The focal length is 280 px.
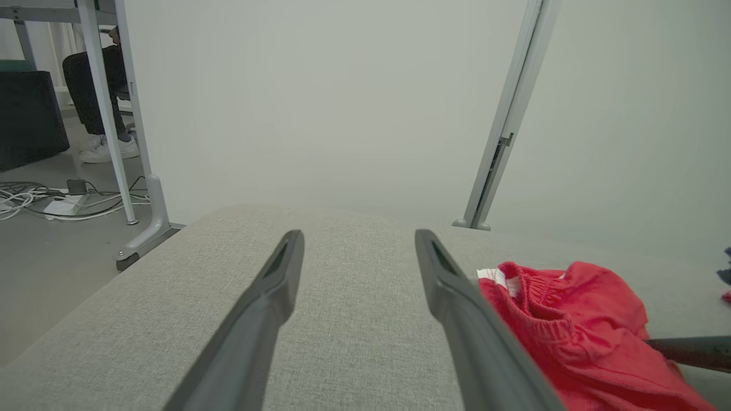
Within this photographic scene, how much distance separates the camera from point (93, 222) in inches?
41.45

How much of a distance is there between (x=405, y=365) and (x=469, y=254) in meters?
0.210

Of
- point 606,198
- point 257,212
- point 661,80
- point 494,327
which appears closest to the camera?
point 494,327

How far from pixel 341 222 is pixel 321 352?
24.1 centimetres

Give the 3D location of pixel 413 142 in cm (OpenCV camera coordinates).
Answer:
(13.2, -15.1, 74.9)

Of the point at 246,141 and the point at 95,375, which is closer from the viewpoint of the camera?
the point at 95,375

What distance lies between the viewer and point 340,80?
0.697 m

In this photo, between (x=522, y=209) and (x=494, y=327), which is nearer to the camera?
(x=494, y=327)

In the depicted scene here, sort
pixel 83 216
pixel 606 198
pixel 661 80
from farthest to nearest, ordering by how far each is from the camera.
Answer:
pixel 83 216
pixel 606 198
pixel 661 80

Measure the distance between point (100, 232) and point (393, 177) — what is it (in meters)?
1.083

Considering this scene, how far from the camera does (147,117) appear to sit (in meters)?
0.764

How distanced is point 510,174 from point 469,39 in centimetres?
36.4

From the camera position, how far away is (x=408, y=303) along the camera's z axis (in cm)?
29.0

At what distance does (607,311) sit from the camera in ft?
0.768

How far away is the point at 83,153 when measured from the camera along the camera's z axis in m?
1.516

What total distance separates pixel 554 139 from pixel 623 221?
33.8cm

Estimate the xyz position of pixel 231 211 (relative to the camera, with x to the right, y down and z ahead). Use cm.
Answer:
(-22.9, 2.1, 48.6)

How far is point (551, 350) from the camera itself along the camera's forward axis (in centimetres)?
20.3

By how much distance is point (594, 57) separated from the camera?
24.93 inches

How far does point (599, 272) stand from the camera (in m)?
0.266

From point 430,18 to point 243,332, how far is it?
0.738 meters

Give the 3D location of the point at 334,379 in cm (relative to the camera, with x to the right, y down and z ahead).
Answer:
(-2.2, 13.6, 21.1)

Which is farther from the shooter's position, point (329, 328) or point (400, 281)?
point (400, 281)
